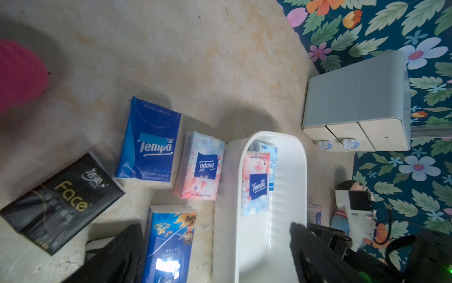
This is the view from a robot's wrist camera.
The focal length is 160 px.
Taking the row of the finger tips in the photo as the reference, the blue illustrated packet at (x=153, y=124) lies above it.
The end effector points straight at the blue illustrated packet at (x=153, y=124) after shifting 0.067m left and 0.031m up.
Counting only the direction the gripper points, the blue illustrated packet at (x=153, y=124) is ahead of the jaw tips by 0.087m.
